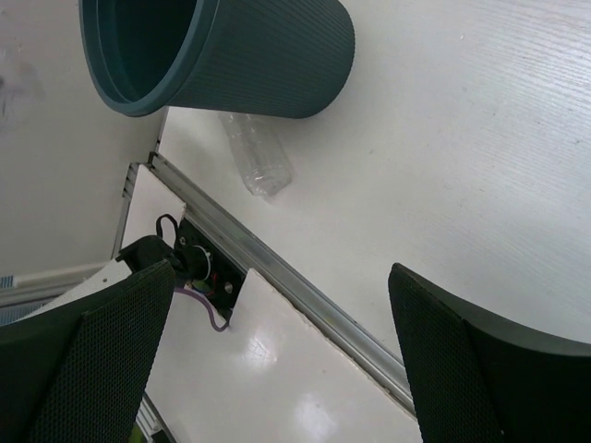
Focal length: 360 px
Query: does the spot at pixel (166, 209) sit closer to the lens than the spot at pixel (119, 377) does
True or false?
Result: False
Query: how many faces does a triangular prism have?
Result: five faces
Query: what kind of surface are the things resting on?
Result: they're on a smooth, pale tabletop with a metal rail running along it.
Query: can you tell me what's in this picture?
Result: a dark teal bin lies on its side on a pale table next to a clear plastic bottle, with a metal rail, some cables and two dark gripper fingers also in view.
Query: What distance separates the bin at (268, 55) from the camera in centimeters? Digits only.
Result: 33.8
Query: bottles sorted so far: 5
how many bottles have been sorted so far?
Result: 5 bottles
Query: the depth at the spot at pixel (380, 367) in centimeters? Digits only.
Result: 46.1
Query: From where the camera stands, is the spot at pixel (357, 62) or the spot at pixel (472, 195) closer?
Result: spot at pixel (472, 195)
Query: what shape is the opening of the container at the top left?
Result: round
